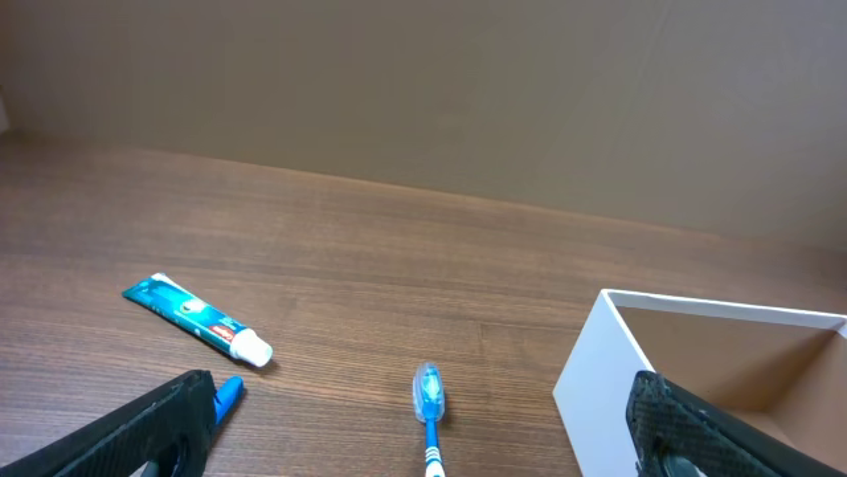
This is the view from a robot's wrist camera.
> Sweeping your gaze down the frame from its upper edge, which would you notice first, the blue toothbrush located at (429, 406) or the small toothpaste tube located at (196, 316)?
the small toothpaste tube
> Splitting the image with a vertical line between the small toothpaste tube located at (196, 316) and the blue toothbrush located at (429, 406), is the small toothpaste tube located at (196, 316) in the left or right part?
left
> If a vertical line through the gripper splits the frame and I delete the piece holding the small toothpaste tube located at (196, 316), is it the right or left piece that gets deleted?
left
